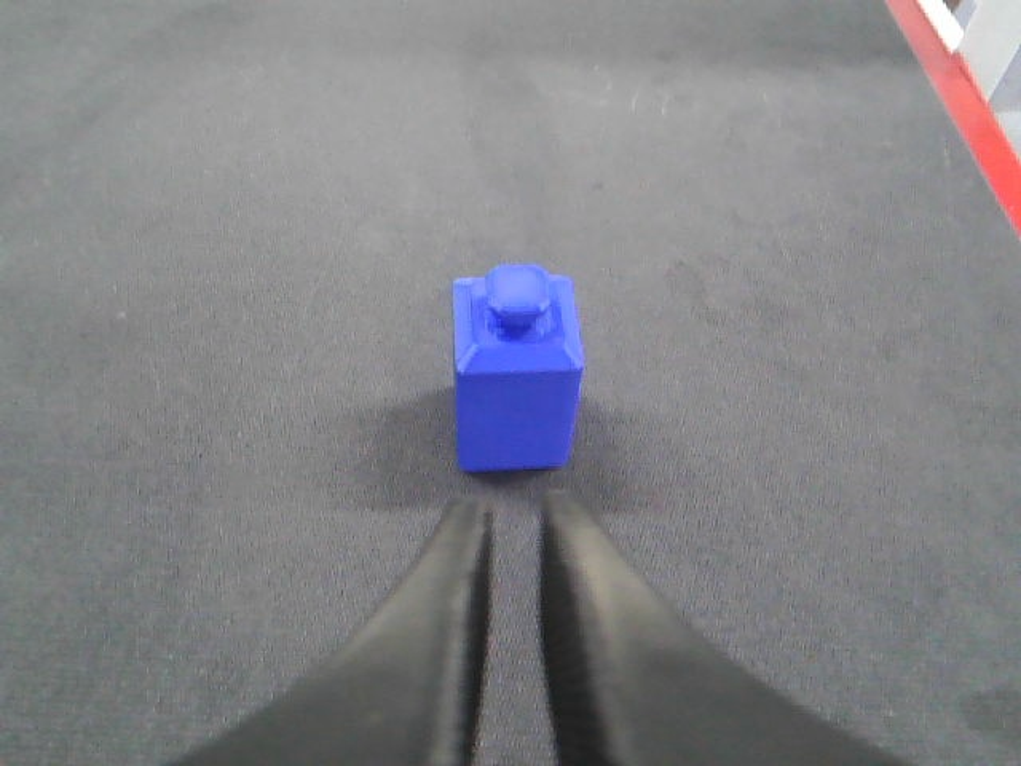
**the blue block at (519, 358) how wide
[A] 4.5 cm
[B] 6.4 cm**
[A]

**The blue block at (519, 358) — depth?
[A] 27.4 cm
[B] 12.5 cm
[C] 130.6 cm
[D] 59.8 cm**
[A]

